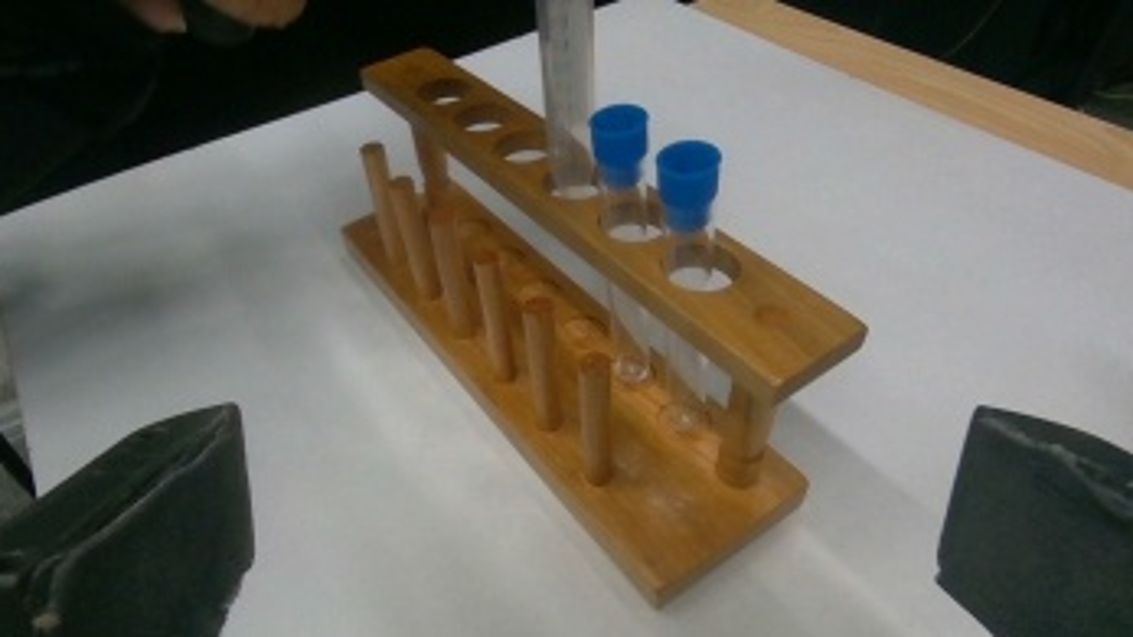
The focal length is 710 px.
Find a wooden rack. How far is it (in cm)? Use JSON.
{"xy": [674, 494], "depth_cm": 23.9}
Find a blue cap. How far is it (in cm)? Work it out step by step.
Pixel: (622, 122)
Edge pixels: (617, 106), (617, 184)
Size in pixels = 184 - 106 = 78 px
True size ≈ 2.1 cm
Distance from the camera = focal length · true size / size in pixels = 710 · 2.1 / 78 = 19.1 cm
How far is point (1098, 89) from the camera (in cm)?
153.9
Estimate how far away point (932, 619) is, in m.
0.219
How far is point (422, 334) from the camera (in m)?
0.315
